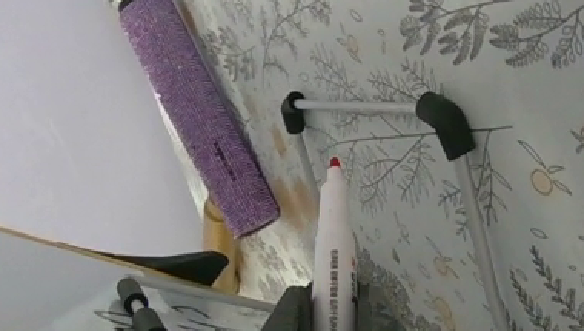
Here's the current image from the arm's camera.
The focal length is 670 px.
### Quick one: depth of the spot at <429, 73> (centimeters)?
22.5 centimeters

### Quick one: depth of the spot at <423, 57> (centimeters)?
22.5 centimeters

### Quick one: depth of the spot at <480, 236> (centimeters)?
23.0 centimeters

